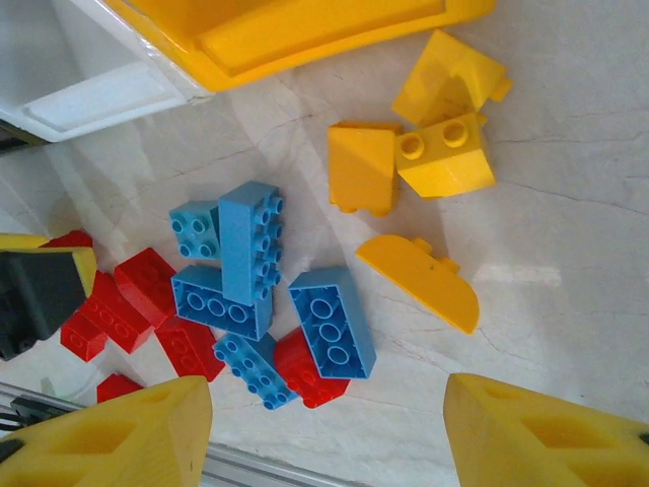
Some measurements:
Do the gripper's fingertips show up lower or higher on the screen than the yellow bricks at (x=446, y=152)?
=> In the image, the gripper's fingertips appear lower than the yellow bricks at (x=446, y=152).
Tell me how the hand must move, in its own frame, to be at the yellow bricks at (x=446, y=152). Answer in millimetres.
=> The fingertips will meet the yellow bricks at (x=446, y=152) after a gripper-frame move of 45 millimetres to the right, 38 millimetres up and 78 millimetres forward.
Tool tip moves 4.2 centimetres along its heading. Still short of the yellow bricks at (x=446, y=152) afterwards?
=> yes
